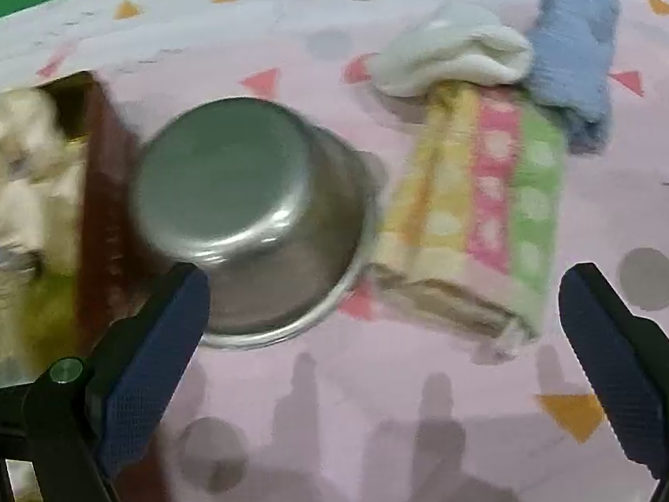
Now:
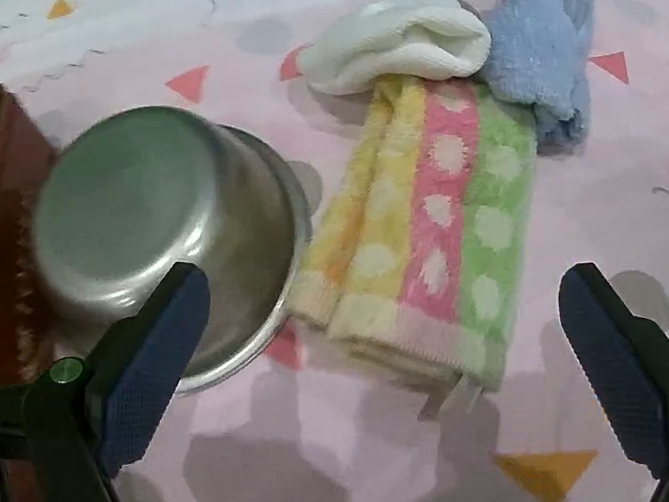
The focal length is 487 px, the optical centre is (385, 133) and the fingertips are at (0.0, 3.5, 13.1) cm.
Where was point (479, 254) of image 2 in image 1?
[523, 224]
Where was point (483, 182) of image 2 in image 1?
[526, 169]
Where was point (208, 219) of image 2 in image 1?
[300, 192]
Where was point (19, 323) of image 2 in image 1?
[109, 282]
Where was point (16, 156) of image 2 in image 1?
[107, 136]
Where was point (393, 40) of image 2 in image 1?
[454, 51]
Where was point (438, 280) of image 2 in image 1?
[493, 240]
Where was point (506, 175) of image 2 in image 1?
[543, 164]
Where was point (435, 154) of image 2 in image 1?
[486, 145]
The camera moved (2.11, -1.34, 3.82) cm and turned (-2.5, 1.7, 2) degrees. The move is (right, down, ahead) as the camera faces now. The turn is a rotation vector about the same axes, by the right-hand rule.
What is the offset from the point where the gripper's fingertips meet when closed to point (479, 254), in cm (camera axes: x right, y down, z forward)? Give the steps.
Match in image 1: (523, 224)
Lens distortion: small
Without the rotation = (523, 224) rotated by (2.5, -1.7, -2) degrees = (509, 197)
Parallax in y = 197 - 254 = -57 px
Pixels from centre = 197 - 133 = 64 px
Depth = (focal length * move down - pixels from centre * move ahead) / parallax = (487 * (-1.34) - 64 * 3.82) / (-57) = (-652.58 - 244.48) / (-57) = -897.06 / (-57) = 15.7 cm
Right of the camera = (x - centre x) * depth / focal length = (479 - 385) * 15.7 / 487 = 3.0 cm
Down from the camera = (y - centre y) * depth / focal length = (254 - 133) * 15.7 / 487 = 3.9 cm
Offset = (right, down, depth) - fingertips = (3.0, 3.9, 15.7) - (0.0, 3.5, 13.1) = (3.0, 0.4, 2.6) cm
Between the fingers? no
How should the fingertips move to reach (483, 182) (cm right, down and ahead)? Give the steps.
Match in image 1: (526, 169)
Lens distortion: small
Without the rotation = (526, 169) rotated by (2.5, -1.7, -2) degrees = (511, 143)
Parallax in y = 143 - 182 = -39 px
Pixels from centre = 143 - 133 = 10 px
Depth = (focal length * move down - pixels from centre * move ahead) / parallax = (487 * (-1.34) - 10 * 3.82) / (-39) = (-652.58 - 38.2) / (-39) = -690.78 / (-39) = 17.7 cm
Right of the camera = (x - centre x) * depth / focal length = (483 - 385) * 17.7 / 487 = 3.6 cm
Down from the camera = (y - centre y) * depth / focal length = (182 - 133) * 17.7 / 487 = 1.8 cm
Offset = (right, down, depth) - fingertips = (3.6, 1.8, 17.7) - (0.0, 3.5, 13.1) = (3.6, -1.7, 4.6) cm
Between the fingers? no
